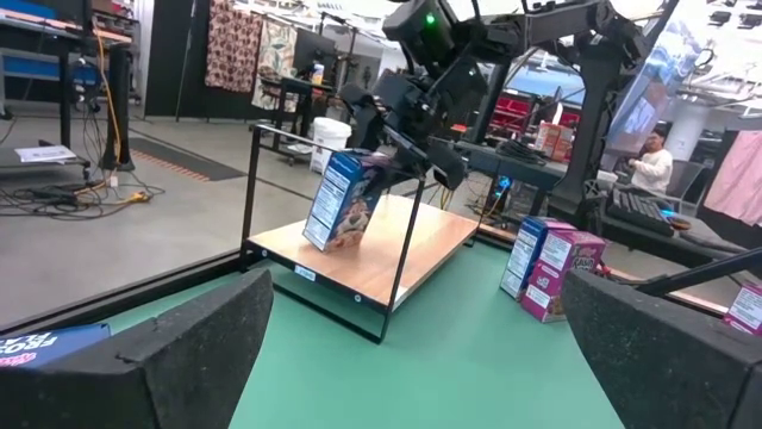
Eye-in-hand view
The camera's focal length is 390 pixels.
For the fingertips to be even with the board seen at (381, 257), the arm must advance 337 mm.
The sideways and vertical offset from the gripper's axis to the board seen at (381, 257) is 15 mm left and 154 mm down.
